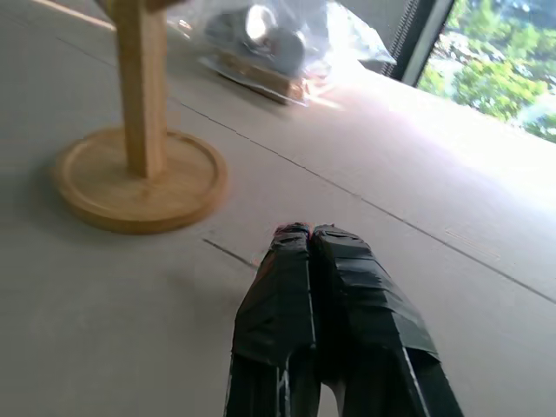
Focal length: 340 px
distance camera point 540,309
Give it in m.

0.233 metres

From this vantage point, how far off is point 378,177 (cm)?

33.0 centimetres

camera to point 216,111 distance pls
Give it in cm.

36.7 centimetres

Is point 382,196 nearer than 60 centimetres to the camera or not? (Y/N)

Y

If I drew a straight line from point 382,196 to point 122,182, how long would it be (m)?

0.214 metres

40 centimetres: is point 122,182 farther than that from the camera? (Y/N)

N

